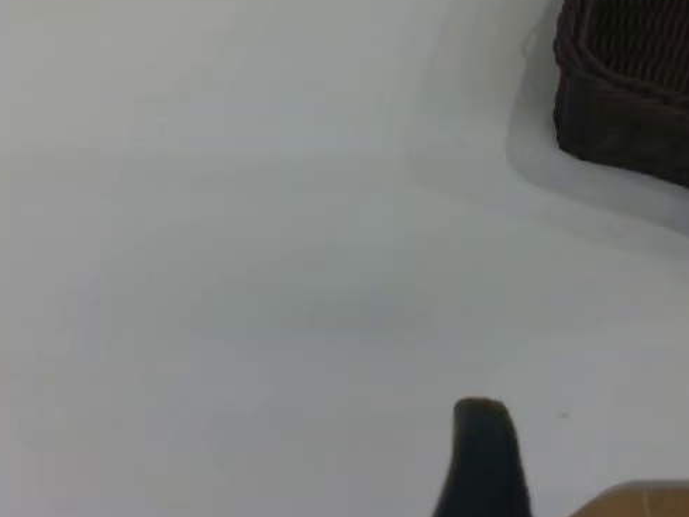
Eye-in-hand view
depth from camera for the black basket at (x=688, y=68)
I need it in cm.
Around 55.4 cm.
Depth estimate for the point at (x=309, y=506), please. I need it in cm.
Around 45.7 cm.
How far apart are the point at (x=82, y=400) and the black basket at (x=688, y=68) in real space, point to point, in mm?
Around 424 mm.
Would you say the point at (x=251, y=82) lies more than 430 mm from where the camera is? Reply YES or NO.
YES.
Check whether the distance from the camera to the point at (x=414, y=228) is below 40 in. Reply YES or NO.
YES.
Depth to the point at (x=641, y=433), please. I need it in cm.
Around 47.2 cm.
